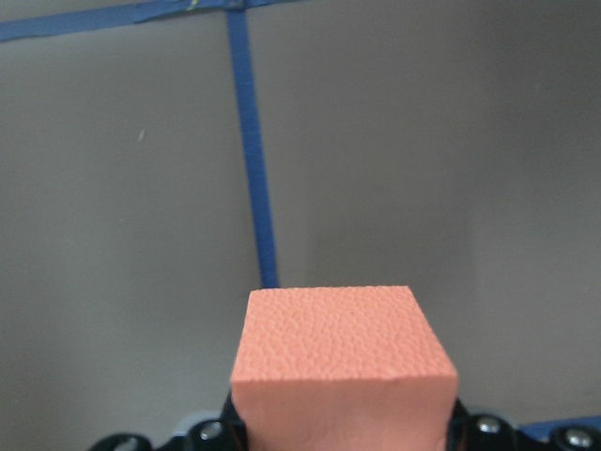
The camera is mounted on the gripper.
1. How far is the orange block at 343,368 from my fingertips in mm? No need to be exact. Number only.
44
